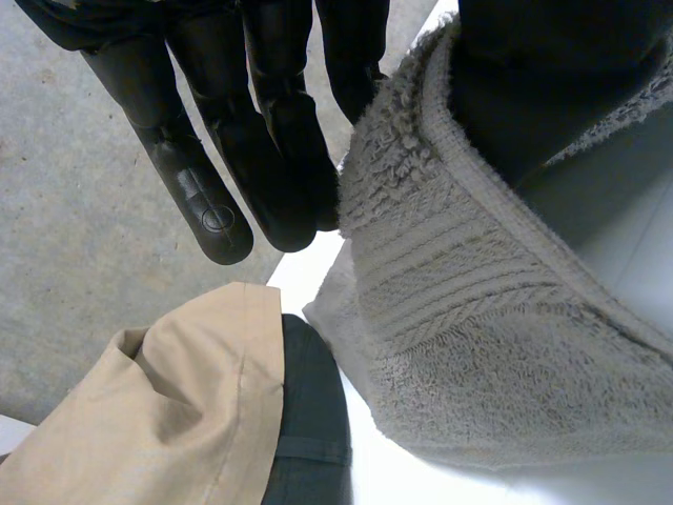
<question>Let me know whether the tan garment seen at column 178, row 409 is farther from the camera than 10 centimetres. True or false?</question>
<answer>true</answer>
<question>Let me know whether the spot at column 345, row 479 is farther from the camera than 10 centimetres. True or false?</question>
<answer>true</answer>
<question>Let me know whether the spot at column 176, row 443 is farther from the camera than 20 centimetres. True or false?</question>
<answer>true</answer>
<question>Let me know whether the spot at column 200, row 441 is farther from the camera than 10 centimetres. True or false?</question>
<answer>true</answer>
